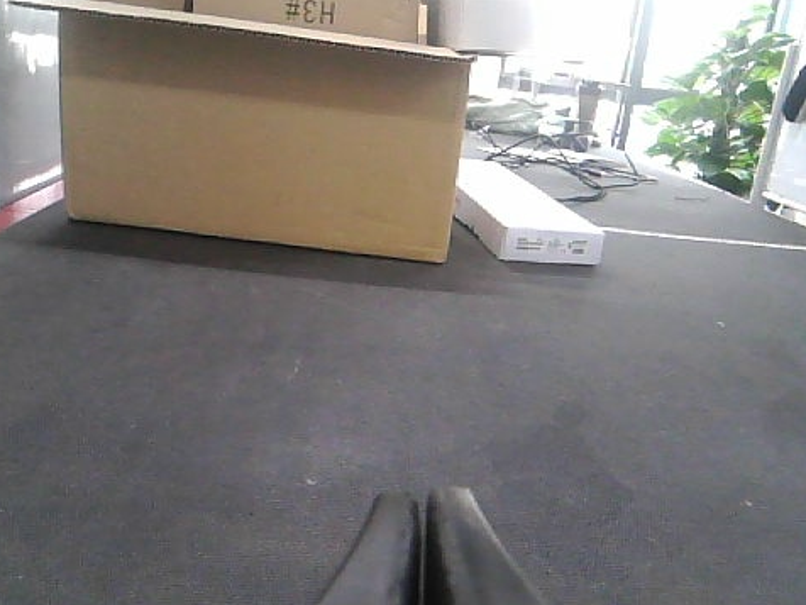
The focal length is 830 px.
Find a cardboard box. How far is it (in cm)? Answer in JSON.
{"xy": [258, 131], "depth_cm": 94.1}
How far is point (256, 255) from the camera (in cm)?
95.4
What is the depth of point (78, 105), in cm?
93.2
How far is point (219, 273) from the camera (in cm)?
86.6
